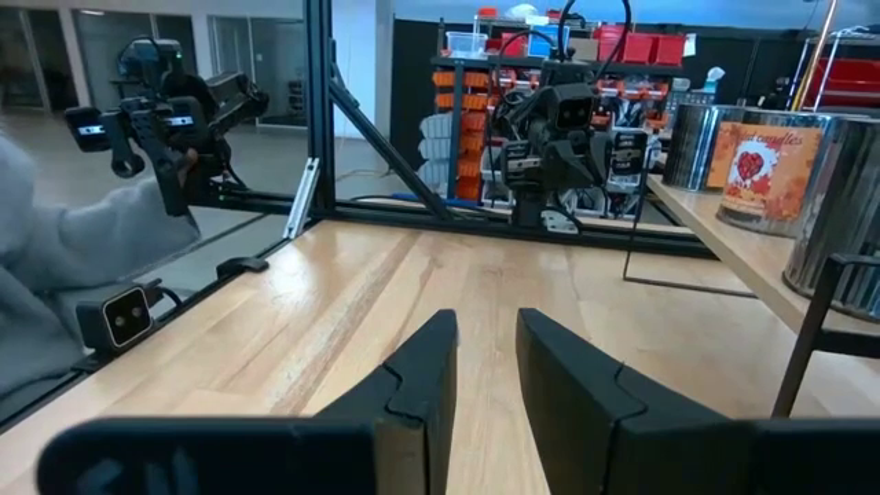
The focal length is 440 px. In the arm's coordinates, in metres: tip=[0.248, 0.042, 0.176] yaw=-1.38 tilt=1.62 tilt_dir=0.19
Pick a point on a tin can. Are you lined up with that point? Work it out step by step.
Tin can: at (780, 138)
Where the gripper would land if lowered vertically: below the picture
Offset right in the picture ≈ 0.233 m
Offset up in the picture ≈ 0.226 m
Picture right, in the arm's axes = (cos(yaw), sin(yaw)) = (cos(-1.38), sin(-1.38)) = (0.190, -0.982)
Picture up, in the arm's axes = (-sin(yaw), cos(yaw)) = (0.982, 0.190)
Move = offset right × picture right + offset up × picture up = 0.233 × (0.190, -0.982) + 0.226 × (0.982, 0.190) = (0.266, -0.186) m
Goal = tip + move = (0.248, 0.042) + (0.266, -0.186) = (0.514, -0.144) m
Length of the move = √(0.266² + (-0.186)²) = 0.325 m
Lined up (within 0.02 m)? 0.325 ≥ 0.02, so no
